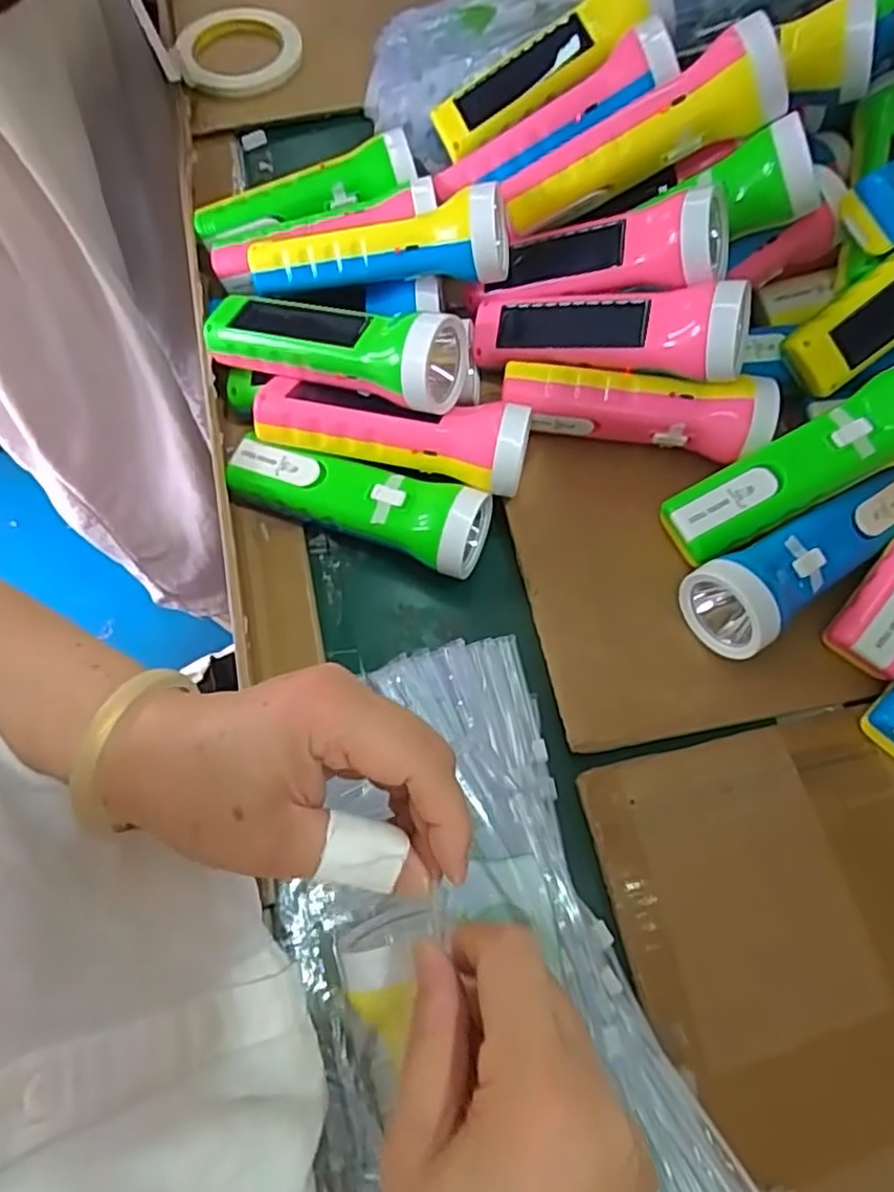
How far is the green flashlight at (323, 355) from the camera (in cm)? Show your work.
Edges: (204, 343), (469, 366)
Actual size ≈ 15.6 cm
Size in pixels = √((469 − 204)² + (366 − 343)²) = 266 px
Focal length ≈ 690 px
Depth = focal length × actual size ÷ size in pixels = 690 × 15.6 ÷ 266 = 40.5 cm
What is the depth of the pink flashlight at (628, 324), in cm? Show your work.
Edges: (472, 331), (749, 331)
Actual size ≈ 16.5 cm
Size in pixels = 749 − 472 = 277 px
Depth = focal length × actual size ÷ size in pixels = 690 × 16.5 ÷ 277 = 41.1 cm
